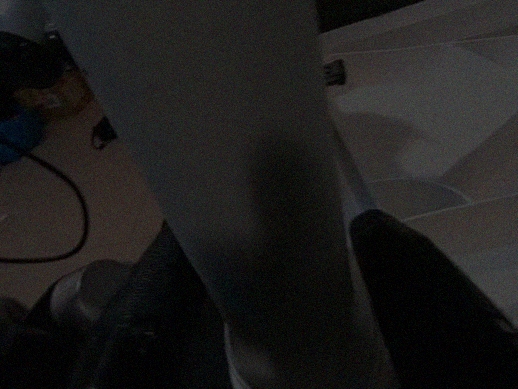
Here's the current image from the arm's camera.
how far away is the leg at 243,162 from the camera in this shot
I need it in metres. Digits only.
0.063

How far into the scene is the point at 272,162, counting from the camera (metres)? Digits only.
0.064

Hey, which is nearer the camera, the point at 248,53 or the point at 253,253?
point at 248,53

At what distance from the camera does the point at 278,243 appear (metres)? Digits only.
0.073

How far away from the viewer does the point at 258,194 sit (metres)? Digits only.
0.067

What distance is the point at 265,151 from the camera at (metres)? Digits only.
0.062

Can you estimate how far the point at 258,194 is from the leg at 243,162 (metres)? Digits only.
0.008

